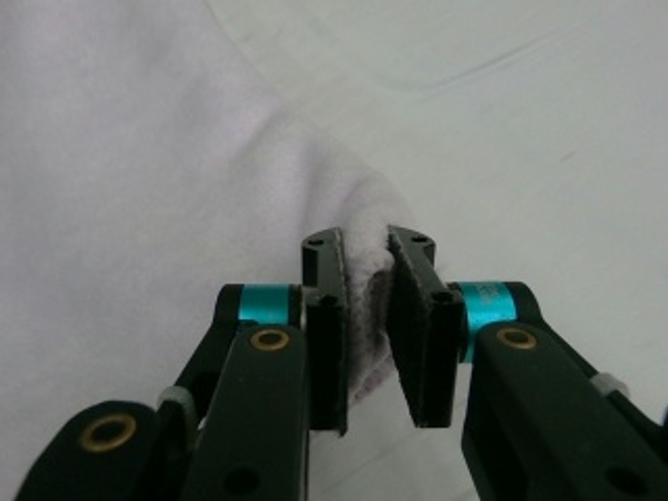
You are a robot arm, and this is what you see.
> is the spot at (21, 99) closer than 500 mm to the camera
Yes.
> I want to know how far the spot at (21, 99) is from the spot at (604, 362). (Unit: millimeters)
It comes to 267 mm.
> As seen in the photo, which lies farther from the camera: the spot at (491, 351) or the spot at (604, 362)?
Farther: the spot at (604, 362)
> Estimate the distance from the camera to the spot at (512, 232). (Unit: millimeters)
Around 160 mm.
